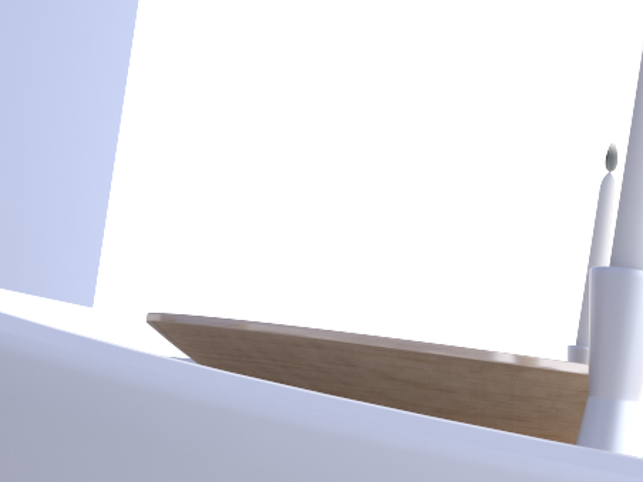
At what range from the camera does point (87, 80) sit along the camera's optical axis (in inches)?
137

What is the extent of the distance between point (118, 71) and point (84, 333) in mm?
1464

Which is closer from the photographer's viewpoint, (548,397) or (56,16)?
(548,397)

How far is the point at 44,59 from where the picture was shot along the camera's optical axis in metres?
3.20

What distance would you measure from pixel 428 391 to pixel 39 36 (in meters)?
2.59

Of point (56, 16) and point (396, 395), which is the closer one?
point (396, 395)

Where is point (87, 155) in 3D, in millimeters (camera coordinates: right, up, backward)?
(-636, 230, -3536)

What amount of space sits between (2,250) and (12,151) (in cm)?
24

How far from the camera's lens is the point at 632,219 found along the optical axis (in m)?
0.56

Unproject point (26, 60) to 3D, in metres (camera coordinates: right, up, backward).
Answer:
(-0.70, 0.43, -3.10)

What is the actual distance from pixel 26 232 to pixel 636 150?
9.11 feet

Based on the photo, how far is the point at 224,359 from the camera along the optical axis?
2.72ft

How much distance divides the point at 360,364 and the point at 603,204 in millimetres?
649

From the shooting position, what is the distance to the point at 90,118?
3.53 meters

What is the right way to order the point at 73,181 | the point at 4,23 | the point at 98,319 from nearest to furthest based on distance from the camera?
the point at 98,319 < the point at 4,23 < the point at 73,181

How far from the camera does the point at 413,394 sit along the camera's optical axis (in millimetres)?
750

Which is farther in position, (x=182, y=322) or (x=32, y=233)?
(x=32, y=233)

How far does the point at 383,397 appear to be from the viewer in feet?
2.51

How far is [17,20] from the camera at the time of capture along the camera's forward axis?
9.96 feet

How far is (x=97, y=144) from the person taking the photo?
11.8 feet

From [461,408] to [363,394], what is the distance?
2.4 inches

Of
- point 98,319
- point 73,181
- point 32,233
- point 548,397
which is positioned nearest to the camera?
point 548,397

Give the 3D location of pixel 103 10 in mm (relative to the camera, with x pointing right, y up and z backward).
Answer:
(-588, 622, -3535)
